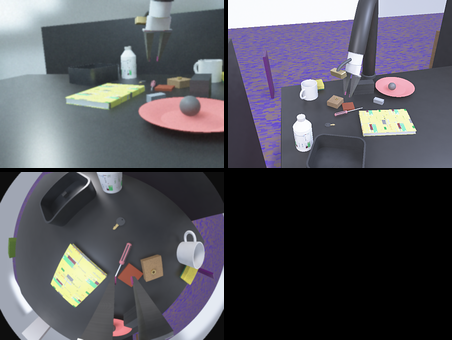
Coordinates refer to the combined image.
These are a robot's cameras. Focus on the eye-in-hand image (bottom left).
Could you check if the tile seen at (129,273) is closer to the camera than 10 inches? yep
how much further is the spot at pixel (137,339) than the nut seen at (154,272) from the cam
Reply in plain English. 33.3 inches, approximately.
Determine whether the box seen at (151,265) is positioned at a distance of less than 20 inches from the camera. yep
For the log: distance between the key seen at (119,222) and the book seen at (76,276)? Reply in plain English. Somewhere around 8.4 inches.
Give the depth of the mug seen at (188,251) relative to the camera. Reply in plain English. About 5.6 inches.
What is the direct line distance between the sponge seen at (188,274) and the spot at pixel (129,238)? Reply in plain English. 10.4 inches
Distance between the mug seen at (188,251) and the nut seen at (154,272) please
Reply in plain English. 5.1 inches
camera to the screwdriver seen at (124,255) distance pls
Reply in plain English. Roughly 8.1 inches.
